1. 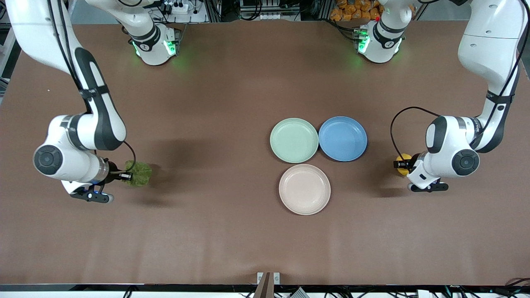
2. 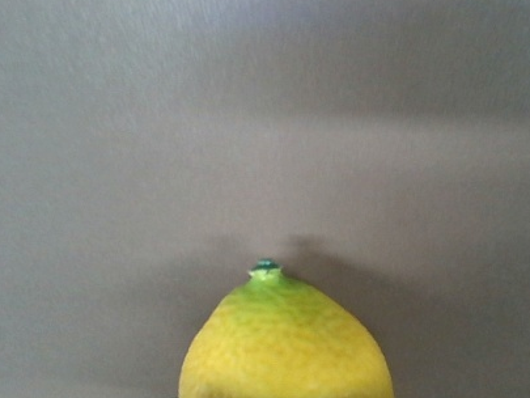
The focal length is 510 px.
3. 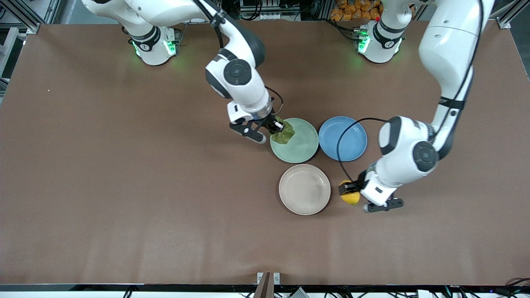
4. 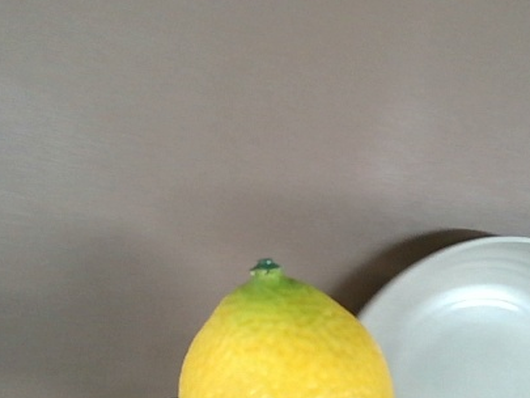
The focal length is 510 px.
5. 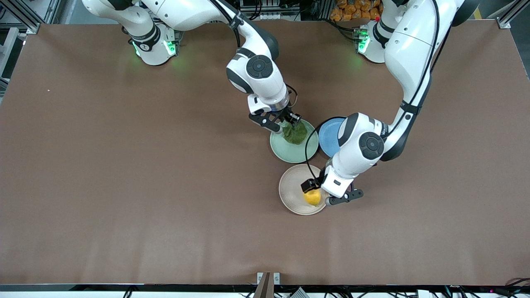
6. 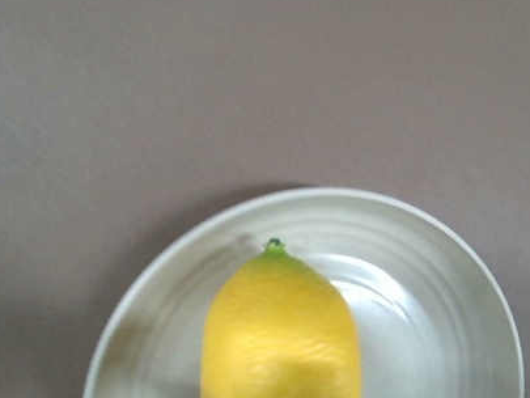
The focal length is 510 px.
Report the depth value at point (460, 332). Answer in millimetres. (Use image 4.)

Estimated at 261 millimeters.

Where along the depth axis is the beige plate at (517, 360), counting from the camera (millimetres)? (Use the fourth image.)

Looks like 266 millimeters.

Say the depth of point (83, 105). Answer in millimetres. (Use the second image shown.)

Estimated at 158 millimeters.

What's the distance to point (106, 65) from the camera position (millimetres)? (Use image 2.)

Looks like 153 millimeters.

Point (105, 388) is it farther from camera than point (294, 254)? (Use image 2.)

yes

